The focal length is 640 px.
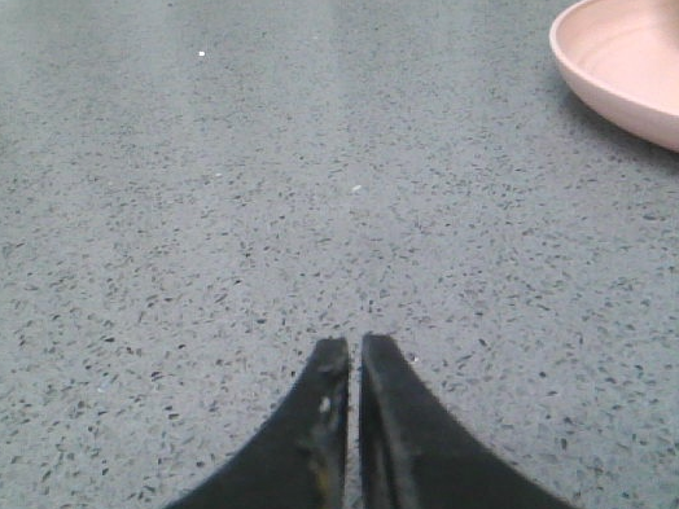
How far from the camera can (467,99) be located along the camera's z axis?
308 millimetres

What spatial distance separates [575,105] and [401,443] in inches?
9.90

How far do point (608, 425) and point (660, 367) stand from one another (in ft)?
0.082

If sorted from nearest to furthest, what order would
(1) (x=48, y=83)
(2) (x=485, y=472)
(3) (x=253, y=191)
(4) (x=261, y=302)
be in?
1. (2) (x=485, y=472)
2. (4) (x=261, y=302)
3. (3) (x=253, y=191)
4. (1) (x=48, y=83)

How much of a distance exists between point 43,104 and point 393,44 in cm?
20.3

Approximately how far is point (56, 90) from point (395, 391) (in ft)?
1.151

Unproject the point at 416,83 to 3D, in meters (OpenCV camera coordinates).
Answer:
(0.040, -0.089, 0.330)

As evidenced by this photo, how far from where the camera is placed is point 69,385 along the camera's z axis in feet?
0.597

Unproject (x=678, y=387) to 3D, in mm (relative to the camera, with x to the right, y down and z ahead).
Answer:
(84, 33, 159)

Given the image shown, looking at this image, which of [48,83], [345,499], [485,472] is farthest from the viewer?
[48,83]

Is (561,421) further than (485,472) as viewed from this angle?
Yes

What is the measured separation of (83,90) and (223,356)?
0.250m

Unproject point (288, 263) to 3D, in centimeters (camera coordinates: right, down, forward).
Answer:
(-1.7, 0.3, 21.7)

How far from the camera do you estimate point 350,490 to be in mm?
150

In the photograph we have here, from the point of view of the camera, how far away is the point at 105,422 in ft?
0.557

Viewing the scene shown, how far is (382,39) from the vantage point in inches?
15.39

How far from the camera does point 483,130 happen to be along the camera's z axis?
0.919 feet

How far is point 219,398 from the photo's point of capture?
172 mm

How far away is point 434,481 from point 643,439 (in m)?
0.103

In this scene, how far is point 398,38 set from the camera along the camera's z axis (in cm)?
39.0

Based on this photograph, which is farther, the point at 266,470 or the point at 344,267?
the point at 344,267

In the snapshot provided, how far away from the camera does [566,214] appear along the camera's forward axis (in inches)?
8.75

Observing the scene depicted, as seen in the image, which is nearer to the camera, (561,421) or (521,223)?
(561,421)
